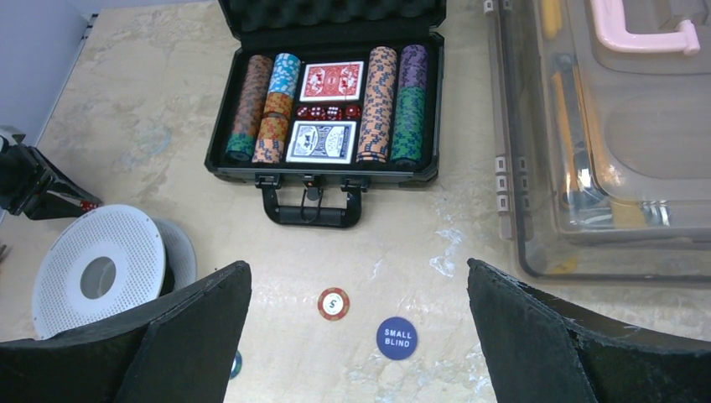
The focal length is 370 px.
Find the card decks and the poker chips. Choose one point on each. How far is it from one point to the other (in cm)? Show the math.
Card decks: pixel (332, 80), depth ≈ 53.6 cm
Poker chips: pixel (377, 80), depth ≈ 49.4 cm
Gap in the image plane ≈ 6.7 cm
Depth gap = 53.6 - 49.4 = 4.2 cm
Straight-line distance = √(gap in the image plane² + depth gap²) = √(6.7² + 4.2²) = 7.9 cm
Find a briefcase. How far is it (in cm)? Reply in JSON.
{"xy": [323, 175], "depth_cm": 46.8}
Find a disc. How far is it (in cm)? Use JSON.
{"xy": [134, 243], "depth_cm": 47.1}
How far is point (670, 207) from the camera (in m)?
0.223
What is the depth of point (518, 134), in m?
0.347
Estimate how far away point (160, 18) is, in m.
0.710
